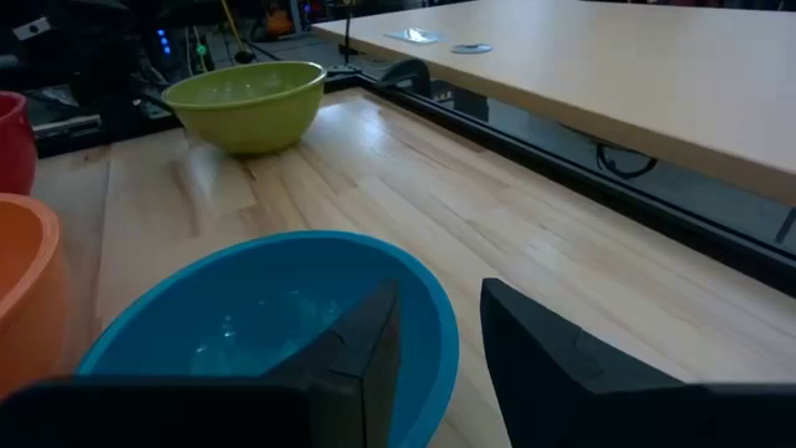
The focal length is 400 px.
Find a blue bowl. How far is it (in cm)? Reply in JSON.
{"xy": [286, 279], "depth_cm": 22.9}
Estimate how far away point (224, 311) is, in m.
0.216
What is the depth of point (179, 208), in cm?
40.3
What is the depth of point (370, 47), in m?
0.849
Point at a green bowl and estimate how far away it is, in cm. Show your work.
Location: (246, 105)
Opposite edges: (179, 118), (319, 101)
Span in pixels = √((319 - 179)² + (118 - 101)²) = 141 px
Actual span ≈ 15.4 cm
Depth = focal length · actual span / span in pixels = 400 · 15.4 / 141 = 43.7 cm
